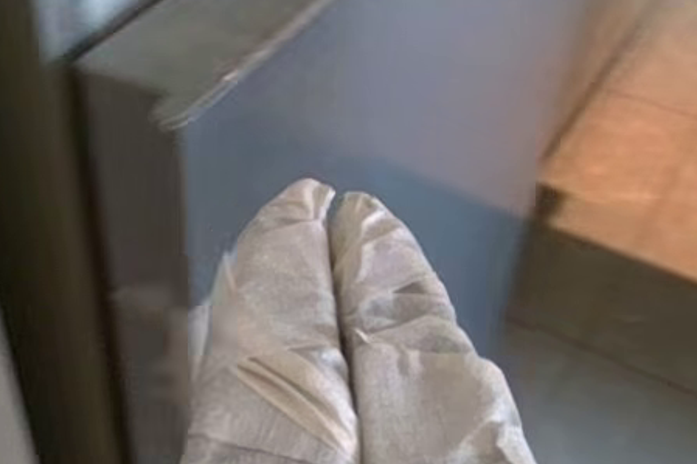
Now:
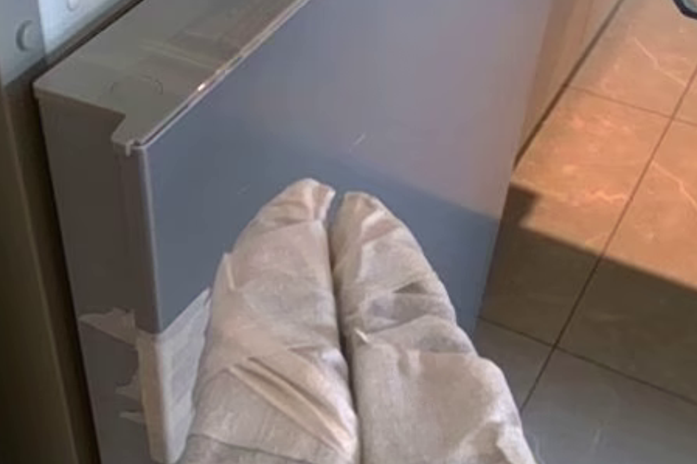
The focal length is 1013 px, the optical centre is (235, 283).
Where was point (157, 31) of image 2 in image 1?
[197, 14]
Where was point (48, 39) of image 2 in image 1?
[91, 19]
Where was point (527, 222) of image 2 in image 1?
[554, 221]
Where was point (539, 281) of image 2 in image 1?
[566, 280]
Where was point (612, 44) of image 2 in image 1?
[643, 45]
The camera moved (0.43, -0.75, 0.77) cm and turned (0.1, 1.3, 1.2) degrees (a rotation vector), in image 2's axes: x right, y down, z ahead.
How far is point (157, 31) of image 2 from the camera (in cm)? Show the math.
Match in image 1: (197, 14)
Lens distortion: small
Without the rotation = (197, 14) rotated by (-0.1, -1.3, -1.2) degrees = (168, 17)
Shift in y = 17 − 31 = -14 px
Pixels from centre = 17 − 283 = -266 px
Depth = (focal length × move down − pixels from centre × move ahead) / shift = (1013 × (-0.75) − (-266) × 0.77) / (-14) = (-759.75 − (-204.82)) / (-14) = -554.93 / (-14) = 39.6 cm
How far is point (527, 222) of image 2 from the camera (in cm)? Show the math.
Match in image 1: (554, 221)
Lens distortion: small
Without the rotation = (554, 221) rotated by (-0.1, -1.3, -1.2) degrees = (528, 217)
Shift in y = 217 − 222 = -5 px, too small to triangulate
Depth by eye ≈ 146.6 cm
